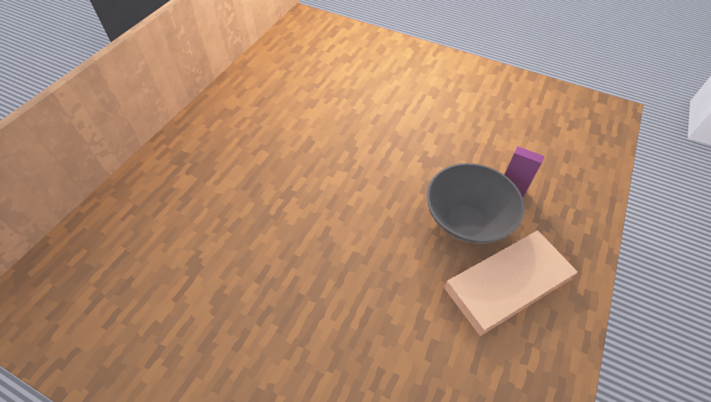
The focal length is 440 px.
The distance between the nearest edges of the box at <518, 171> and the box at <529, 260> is 11.1 centimeters.
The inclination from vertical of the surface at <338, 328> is 90 degrees.
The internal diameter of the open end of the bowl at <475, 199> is 19.3 centimeters.
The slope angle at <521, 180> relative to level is 90 degrees.
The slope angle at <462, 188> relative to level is 48 degrees.
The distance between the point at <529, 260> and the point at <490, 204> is 15.4 centimeters.
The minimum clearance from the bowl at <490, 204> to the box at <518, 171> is 3.3 centimeters.
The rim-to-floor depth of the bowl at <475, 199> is 7.8 centimeters.
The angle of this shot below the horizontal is 54 degrees.
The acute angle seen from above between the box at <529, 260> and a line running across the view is 30 degrees.
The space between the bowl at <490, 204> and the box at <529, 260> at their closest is 2.6 centimeters.
